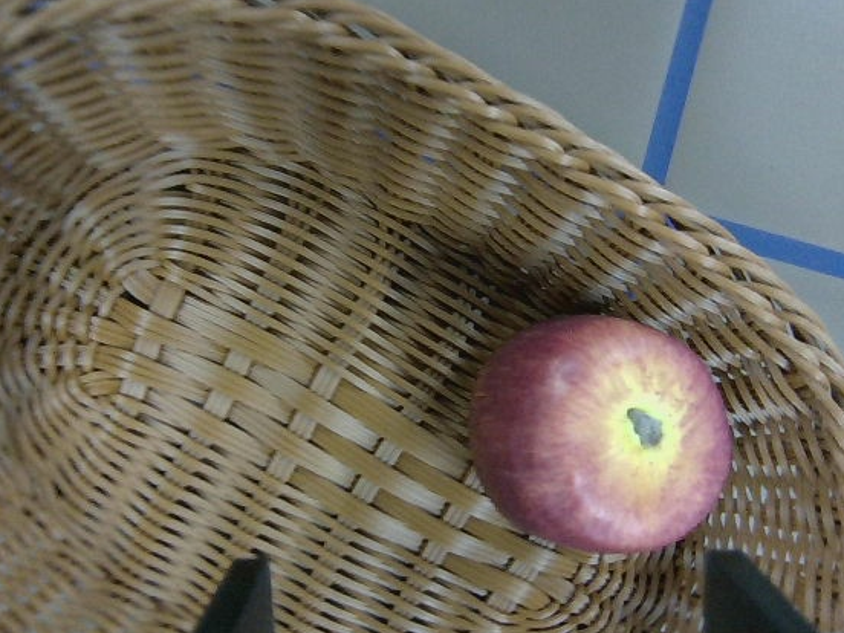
The basket at x=249, y=223 vs the apple at x=603, y=441, which is nearer the lens?
A) the apple
B) the basket
A) the apple
Measure the width of the apple at x=603, y=441 from the image.
A) 51 millimeters
B) 20 millimeters
C) 32 millimeters
D) 80 millimeters
D) 80 millimeters
